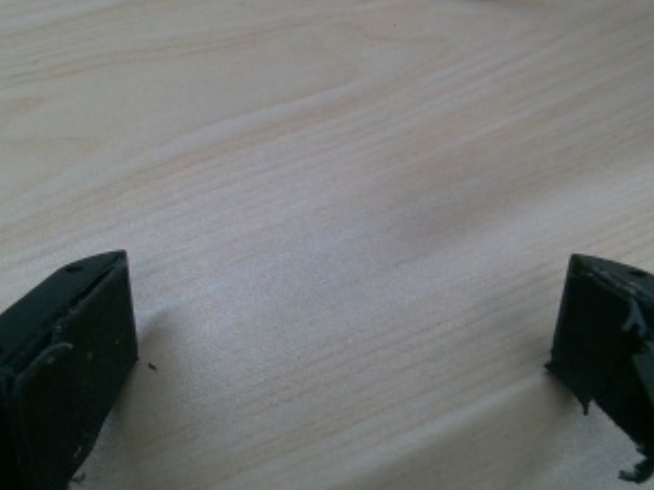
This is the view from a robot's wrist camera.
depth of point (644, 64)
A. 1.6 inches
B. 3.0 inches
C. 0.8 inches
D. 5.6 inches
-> D
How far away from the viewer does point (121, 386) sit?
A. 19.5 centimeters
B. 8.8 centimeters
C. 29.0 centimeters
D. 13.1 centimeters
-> B
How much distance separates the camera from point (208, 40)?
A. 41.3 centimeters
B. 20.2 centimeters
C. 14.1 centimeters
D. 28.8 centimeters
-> C
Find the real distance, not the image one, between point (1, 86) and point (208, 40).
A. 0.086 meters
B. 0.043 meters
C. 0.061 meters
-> C
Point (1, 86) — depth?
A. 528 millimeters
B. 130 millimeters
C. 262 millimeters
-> B
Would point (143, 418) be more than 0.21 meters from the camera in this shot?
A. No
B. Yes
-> A
